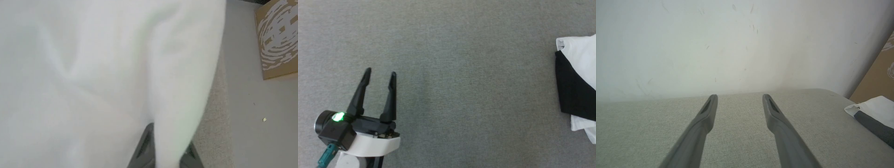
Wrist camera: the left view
The point at (251, 87) appears at a camera distance of 23.9 inches.
The point at (256, 102) is at a depth of 23.8 inches.
Along the camera's viewing axis, the point at (254, 163) is 22.2 inches out.
The distance between the lens and the point at (270, 75) is 23.7 inches.
The distance between the lens and the point at (243, 138) is 22.4 inches.
